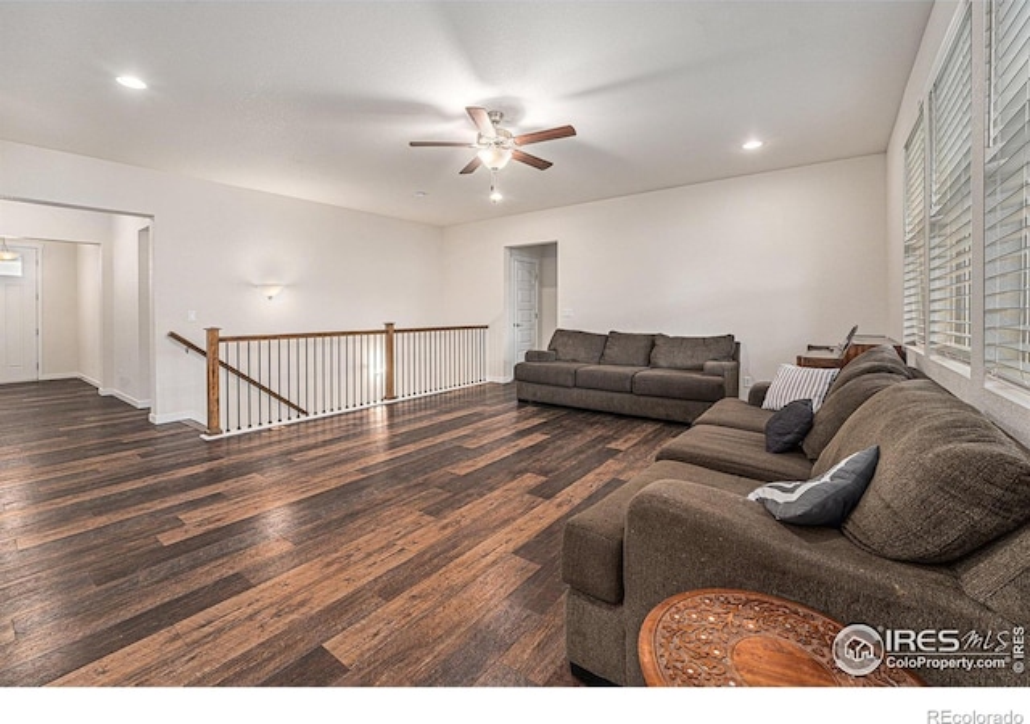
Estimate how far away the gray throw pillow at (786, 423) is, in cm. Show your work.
Edge pixels: (790, 401), (790, 452)
Actual size: about 26.0 cm
Size in pixels = 452 - 401 = 51 px
Focal length: about 460 px
Depth = focal length * actual size / size in pixels = 460 * 26.0 / 51 = 234.5 cm
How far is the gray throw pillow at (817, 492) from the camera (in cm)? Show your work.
Edge pixels: (747, 499), (880, 451)
Actual size: about 38.4 cm
Size in pixels = sqrt((880 - 747)^2 + (499 - 451)^2) = 141 px
Depth = focal length * actual size / size in pixels = 460 * 38.4 / 141 = 125.3 cm
